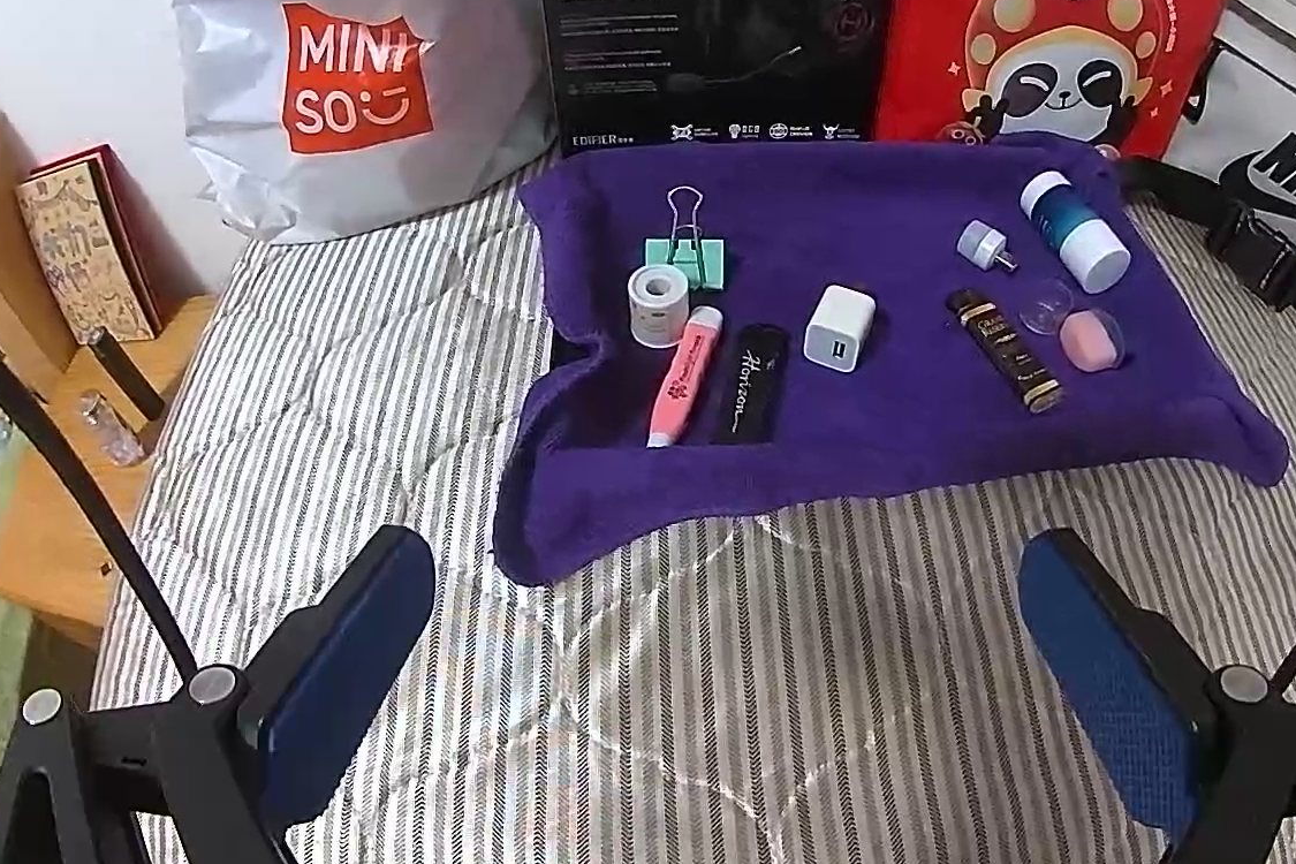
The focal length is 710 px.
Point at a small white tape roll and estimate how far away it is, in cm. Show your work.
Pixel: (658, 287)
Edges: (658, 265), (658, 348)
Span in pixels = 348 - 265 = 83 px
True span ≈ 4.0 cm
Distance from the camera = focal length × true span / span in pixels = 710 × 4.0 / 83 = 34.2 cm
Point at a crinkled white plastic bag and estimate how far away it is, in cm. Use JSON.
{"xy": [357, 53], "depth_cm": 30.1}
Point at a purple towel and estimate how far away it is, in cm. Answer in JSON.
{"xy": [805, 220], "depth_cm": 41.0}
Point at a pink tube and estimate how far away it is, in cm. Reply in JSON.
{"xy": [696, 345], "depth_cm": 33.3}
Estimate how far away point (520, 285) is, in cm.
38.2
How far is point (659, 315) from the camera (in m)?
0.329
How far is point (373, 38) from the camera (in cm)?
29.6
